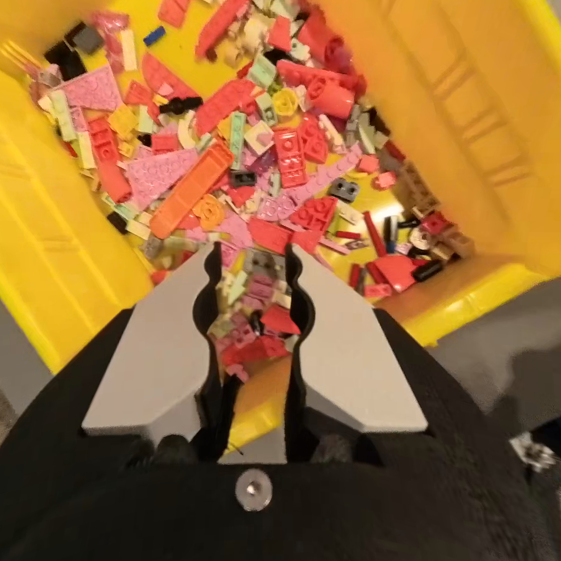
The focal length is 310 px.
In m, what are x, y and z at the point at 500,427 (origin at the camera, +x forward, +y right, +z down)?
(0.223, 0.148, 0.101)

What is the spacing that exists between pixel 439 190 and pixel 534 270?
0.063 m

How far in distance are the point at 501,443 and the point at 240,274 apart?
0.533ft

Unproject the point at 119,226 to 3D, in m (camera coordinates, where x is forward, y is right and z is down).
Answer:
(0.204, -0.111, -0.037)

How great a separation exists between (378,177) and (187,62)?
14.5cm

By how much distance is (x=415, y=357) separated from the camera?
0.269 ft

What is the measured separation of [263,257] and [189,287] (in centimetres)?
10.6

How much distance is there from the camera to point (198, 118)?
0.197m

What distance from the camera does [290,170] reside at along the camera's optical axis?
19.3 centimetres

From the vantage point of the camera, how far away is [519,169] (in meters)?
0.136

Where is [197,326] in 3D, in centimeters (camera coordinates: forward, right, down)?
(9.3, -2.6, 1.4)

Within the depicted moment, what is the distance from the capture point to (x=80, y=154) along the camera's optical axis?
0.205 m

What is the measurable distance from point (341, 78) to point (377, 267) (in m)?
0.115

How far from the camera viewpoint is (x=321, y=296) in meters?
0.102

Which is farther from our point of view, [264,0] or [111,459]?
[264,0]

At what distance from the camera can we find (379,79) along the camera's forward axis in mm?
175

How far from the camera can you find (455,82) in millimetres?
137

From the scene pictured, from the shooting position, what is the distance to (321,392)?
0.071 meters

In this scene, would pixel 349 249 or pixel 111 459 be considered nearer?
pixel 111 459

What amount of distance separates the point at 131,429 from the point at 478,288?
0.549 feet
